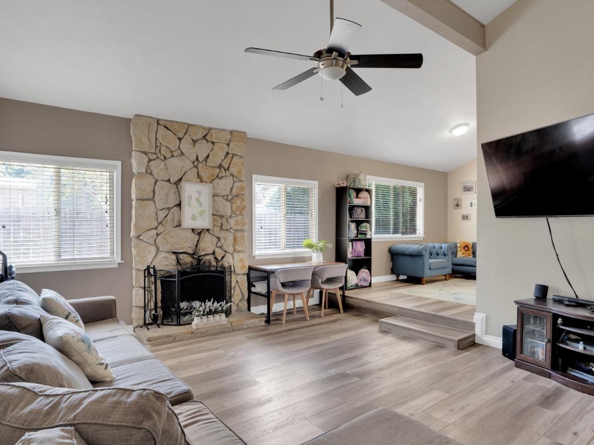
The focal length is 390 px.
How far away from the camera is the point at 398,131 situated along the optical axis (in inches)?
241

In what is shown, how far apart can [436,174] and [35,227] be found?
725 cm

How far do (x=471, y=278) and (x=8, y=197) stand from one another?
24.7 ft

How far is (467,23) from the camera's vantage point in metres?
3.70

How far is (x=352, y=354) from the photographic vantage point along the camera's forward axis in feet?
12.8

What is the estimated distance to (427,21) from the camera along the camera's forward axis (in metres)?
3.38

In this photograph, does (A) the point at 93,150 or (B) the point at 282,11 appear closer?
(B) the point at 282,11

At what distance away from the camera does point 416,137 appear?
21.1 feet

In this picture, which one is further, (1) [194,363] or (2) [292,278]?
(2) [292,278]

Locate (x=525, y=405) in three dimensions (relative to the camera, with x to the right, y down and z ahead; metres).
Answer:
(1.64, 1.31, 2.69)

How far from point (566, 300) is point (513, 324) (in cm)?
61

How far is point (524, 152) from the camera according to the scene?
3.29 m

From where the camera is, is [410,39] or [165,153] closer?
[410,39]

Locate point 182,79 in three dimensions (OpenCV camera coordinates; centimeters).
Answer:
(-120, -152, 413)

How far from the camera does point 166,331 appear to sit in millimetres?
4579

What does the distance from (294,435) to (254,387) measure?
79 cm

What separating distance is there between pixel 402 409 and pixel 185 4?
3538mm

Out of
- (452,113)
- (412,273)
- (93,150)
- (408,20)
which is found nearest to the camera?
(408,20)

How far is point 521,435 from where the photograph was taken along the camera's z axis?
231 cm

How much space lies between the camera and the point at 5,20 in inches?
122

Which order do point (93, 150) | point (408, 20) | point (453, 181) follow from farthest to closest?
point (453, 181) → point (93, 150) → point (408, 20)

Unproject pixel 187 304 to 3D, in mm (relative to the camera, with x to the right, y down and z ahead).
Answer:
(-1391, 1045, 5088)

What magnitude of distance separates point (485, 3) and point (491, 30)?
1.13 feet
